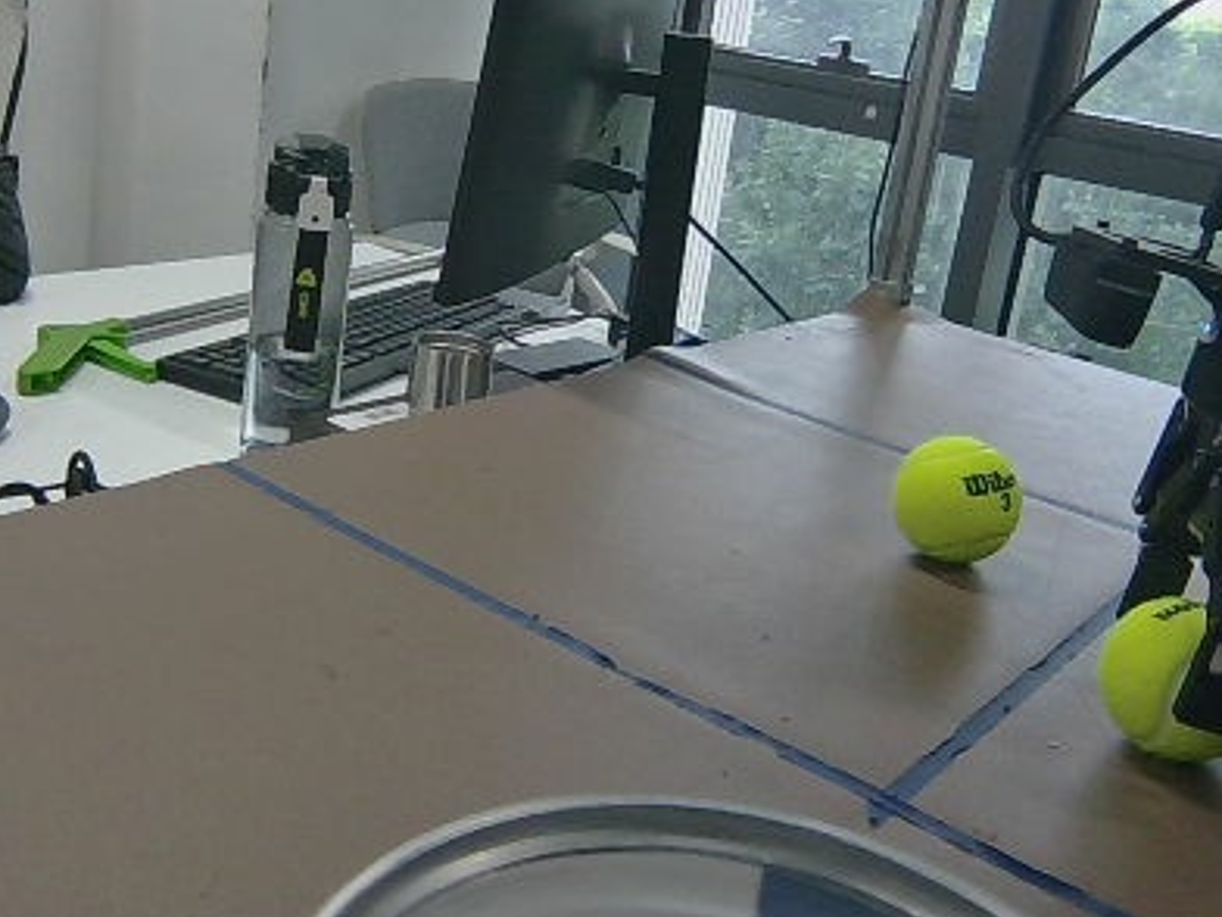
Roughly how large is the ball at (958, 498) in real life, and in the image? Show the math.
True size ≈ 6.6 cm
Opposite edges: (958, 438), (958, 562)
Apparent size = 562 - 438 = 124 px
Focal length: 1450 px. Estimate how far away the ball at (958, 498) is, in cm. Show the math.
Depth = focal length * true size / apparent size = 1450 * 6.6 / 124 = 77.2 cm
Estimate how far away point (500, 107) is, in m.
1.013
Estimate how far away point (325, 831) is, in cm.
48.5
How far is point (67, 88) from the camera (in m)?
2.598
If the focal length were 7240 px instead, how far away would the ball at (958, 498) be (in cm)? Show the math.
Depth = focal length * true size / apparent size = 7240 * 6.6 / 124 = 385.4 cm
